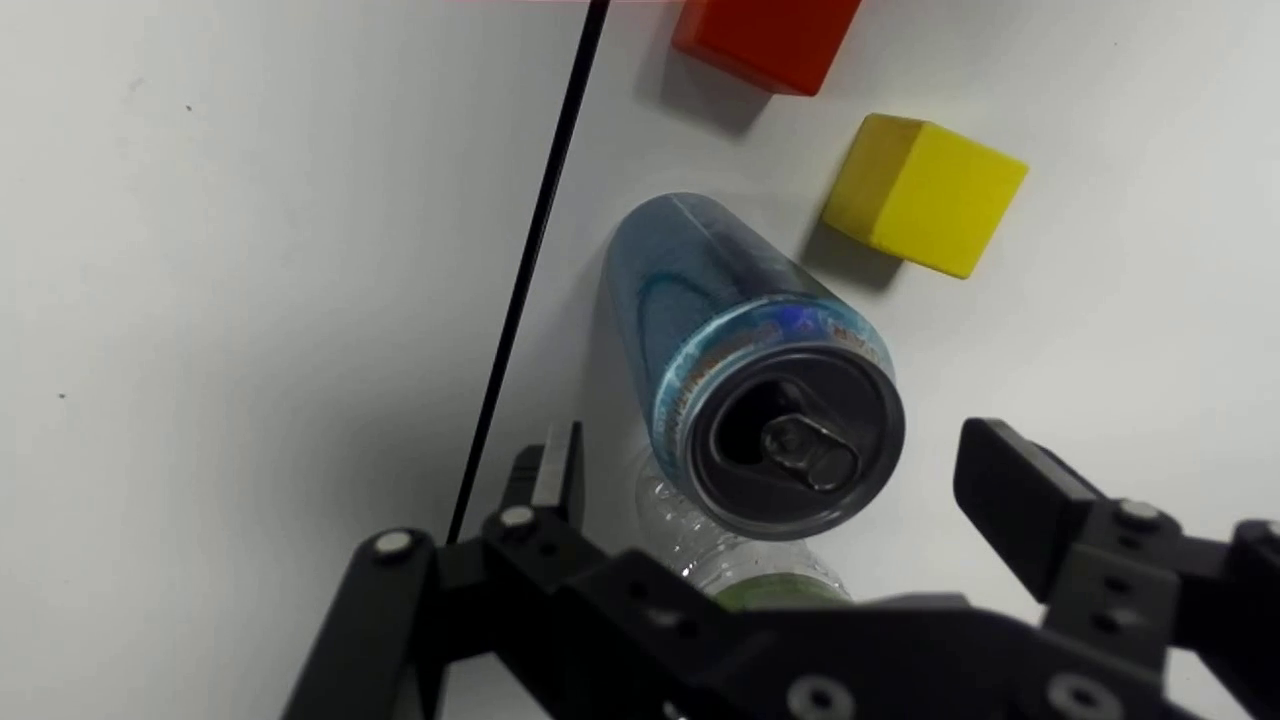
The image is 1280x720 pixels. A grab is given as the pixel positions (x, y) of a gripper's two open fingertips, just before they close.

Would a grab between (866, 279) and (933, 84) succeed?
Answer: Yes

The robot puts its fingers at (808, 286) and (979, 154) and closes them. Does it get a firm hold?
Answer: No

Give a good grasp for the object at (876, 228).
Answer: [[864, 278], [951, 94]]

